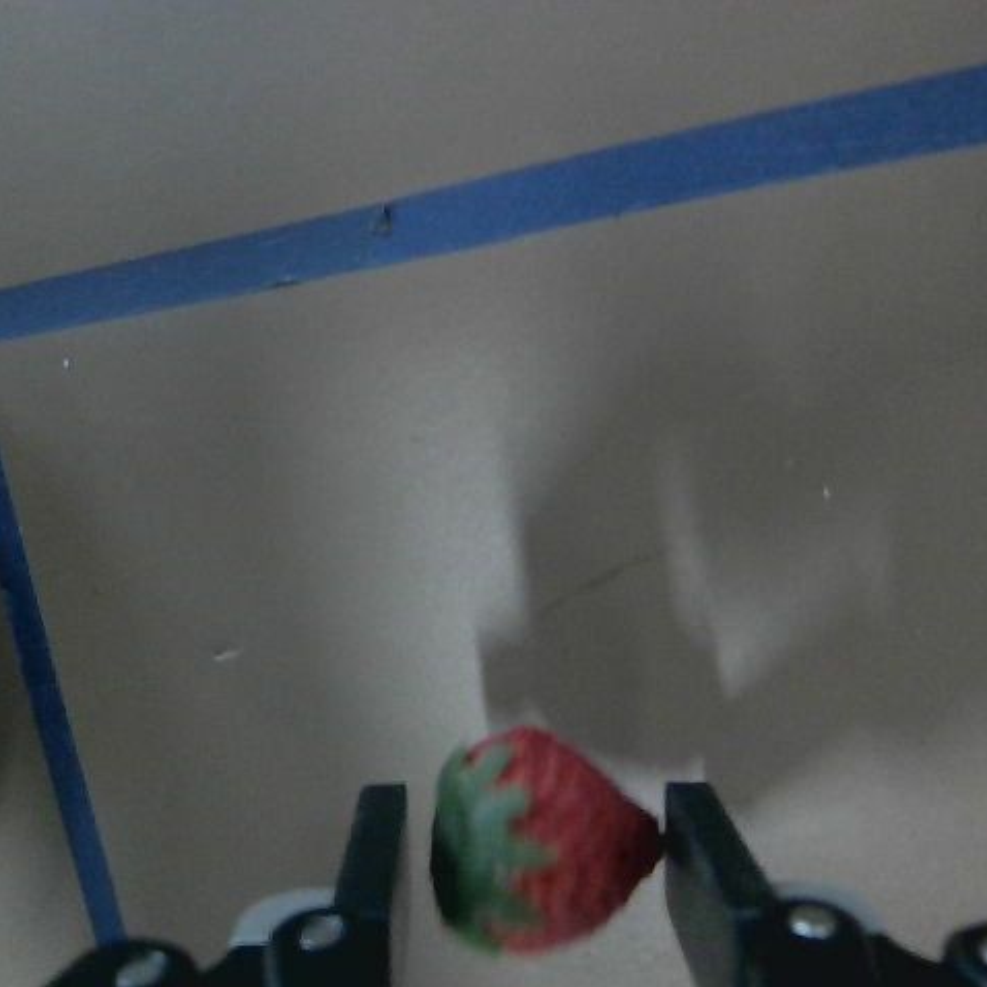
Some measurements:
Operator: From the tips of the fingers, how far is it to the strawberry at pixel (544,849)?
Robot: 2.5 centimeters
